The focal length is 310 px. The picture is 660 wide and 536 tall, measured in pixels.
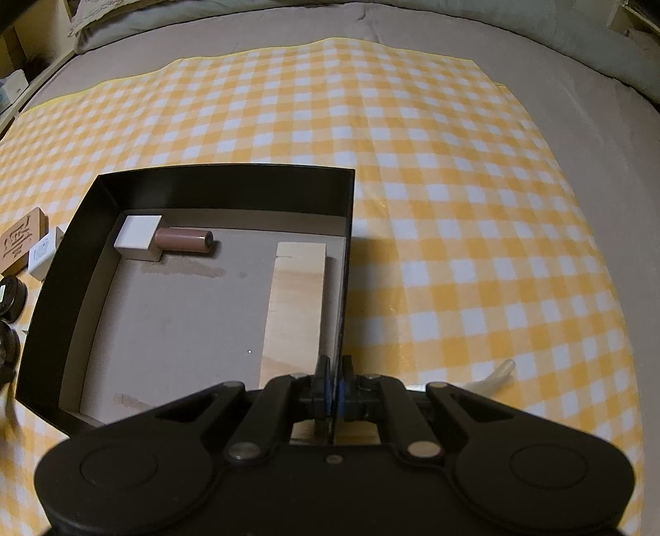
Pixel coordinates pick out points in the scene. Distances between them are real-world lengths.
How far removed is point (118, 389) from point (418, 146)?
32.2 centimetres

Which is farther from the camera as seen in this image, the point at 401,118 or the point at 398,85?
the point at 398,85

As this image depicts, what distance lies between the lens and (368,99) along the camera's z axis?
0.962 feet

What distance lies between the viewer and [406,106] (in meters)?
0.291

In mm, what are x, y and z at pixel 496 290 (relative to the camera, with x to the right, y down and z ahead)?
(119, 4, 206)

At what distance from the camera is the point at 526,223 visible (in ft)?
0.769

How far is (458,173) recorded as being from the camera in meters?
0.253

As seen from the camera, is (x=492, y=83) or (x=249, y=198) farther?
(x=492, y=83)

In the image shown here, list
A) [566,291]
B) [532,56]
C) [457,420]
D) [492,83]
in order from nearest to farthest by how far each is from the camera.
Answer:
[457,420] < [566,291] < [492,83] < [532,56]

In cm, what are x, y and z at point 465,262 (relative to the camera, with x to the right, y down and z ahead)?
(9.7, -1.7, 21.5)

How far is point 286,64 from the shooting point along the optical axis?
0.334 meters

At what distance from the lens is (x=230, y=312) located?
19.4cm

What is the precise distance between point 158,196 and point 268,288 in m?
0.110

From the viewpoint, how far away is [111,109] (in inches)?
12.36

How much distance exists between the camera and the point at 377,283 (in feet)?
0.681

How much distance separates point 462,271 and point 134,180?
249 millimetres

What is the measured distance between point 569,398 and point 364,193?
23.3cm
